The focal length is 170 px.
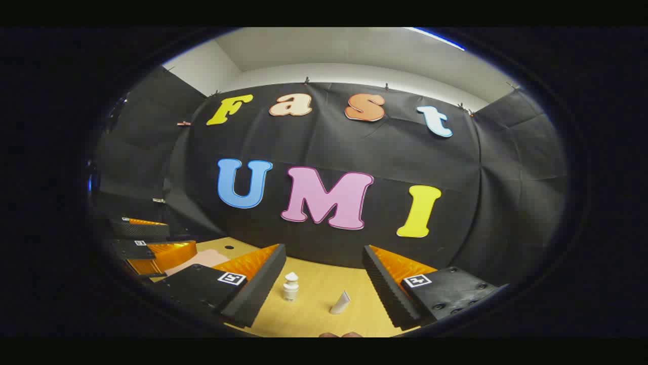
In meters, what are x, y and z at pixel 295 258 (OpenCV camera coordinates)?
(-0.155, 0.434, 0.772)

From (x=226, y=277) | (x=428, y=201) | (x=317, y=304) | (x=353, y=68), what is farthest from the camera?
(x=353, y=68)

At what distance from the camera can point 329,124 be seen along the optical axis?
0.801 m

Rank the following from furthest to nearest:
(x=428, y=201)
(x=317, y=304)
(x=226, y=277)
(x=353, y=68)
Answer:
(x=353, y=68) > (x=428, y=201) > (x=317, y=304) > (x=226, y=277)

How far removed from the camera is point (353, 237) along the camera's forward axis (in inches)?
28.11

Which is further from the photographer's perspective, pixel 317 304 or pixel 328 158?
pixel 328 158

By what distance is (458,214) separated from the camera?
645 mm

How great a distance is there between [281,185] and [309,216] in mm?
224

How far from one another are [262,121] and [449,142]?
3.739ft

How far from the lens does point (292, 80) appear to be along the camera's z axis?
1084 mm

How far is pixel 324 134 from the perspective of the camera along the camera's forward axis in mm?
796

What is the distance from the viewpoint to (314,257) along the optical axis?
73.5 cm

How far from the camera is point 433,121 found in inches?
29.22

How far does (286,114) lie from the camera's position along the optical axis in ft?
2.777

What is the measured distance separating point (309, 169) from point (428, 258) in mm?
819

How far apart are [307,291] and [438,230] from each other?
712 mm

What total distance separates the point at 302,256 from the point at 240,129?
3.035 feet

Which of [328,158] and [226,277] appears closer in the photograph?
[226,277]

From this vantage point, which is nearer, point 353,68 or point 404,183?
point 404,183

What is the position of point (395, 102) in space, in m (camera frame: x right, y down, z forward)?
(0.435, -0.585, 0.791)

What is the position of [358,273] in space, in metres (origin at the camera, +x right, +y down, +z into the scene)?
(0.186, 0.542, 0.752)

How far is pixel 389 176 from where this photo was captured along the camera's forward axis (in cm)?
72.5

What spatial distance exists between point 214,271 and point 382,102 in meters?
1.054
